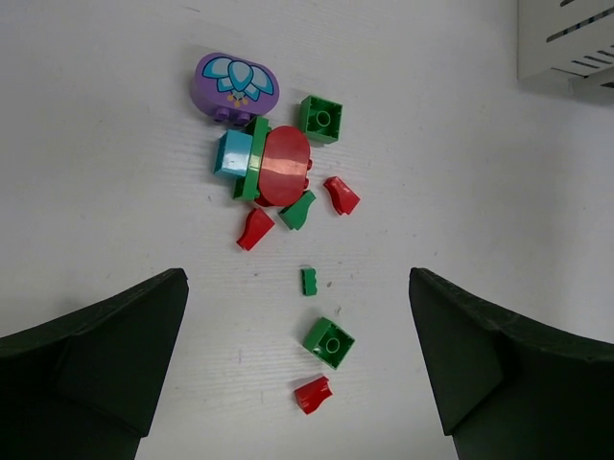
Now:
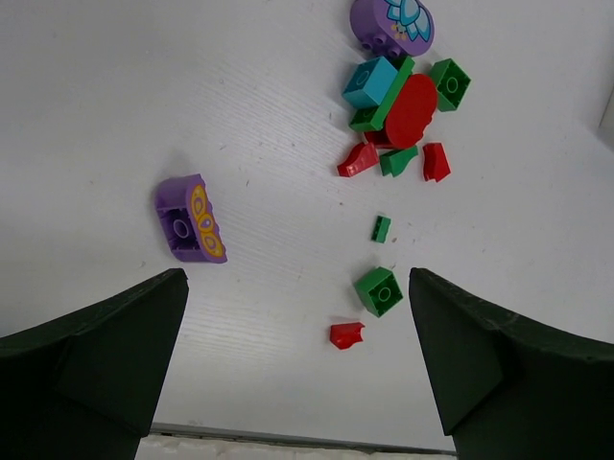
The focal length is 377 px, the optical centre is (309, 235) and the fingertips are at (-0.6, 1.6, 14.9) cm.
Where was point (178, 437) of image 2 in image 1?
out of view
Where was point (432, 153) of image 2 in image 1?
[333, 189]
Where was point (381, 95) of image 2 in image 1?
[243, 165]
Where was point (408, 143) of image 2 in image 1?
[295, 195]
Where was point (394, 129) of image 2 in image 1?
[273, 190]
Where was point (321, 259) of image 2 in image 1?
[257, 333]
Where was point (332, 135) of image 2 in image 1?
[218, 216]
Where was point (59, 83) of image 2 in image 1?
out of view
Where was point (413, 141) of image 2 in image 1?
[299, 191]
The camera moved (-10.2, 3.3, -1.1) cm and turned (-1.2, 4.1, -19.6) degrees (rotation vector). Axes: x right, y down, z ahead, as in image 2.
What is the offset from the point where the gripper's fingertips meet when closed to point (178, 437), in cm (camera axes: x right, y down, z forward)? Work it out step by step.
In image 1: out of view, so can't triangulate
Depth ≈ 29.9 cm
Right of the camera ≈ -10.5 cm
Down from the camera ≈ 16.3 cm
Offset = (right, down, depth) - fingertips = (-10.5, 16.3, 29.9) - (-0.6, 1.6, 14.9) = (-9.9, 14.7, 15.0) cm
Between the fingers? no
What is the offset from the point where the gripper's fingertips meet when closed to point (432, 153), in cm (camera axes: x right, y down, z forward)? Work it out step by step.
In image 1: (333, 189)
Lens distortion: small
Without the rotation = (333, 189) rotated by (1.2, -4.1, 19.6) degrees = (322, 187)
Shift in x = 322 - 432 = -110 px
Pixels from centre = 322 - 309 = 13 px
Depth = (focal length * move right - pixels from centre * move ahead) / shift = (377 * (-10.2) - 13 * (-1.1)) / (-110) = (-3845.4 - (-14.3)) / (-110) = -3831.1 / (-110) = 34.8 cm
Right of the camera = (x - centre x) * depth / focal length = (432 - 309) * 34.8 / 377 = 11.4 cm
Down from the camera = (y - centre y) * depth / focal length = (153 - 235) * 34.8 / 377 = -7.6 cm
Offset = (right, down, depth) - fingertips = (11.4, -7.6, 34.8) - (-0.6, 1.6, 14.9) = (12.0, -9.2, 19.9) cm
Between the fingers? no
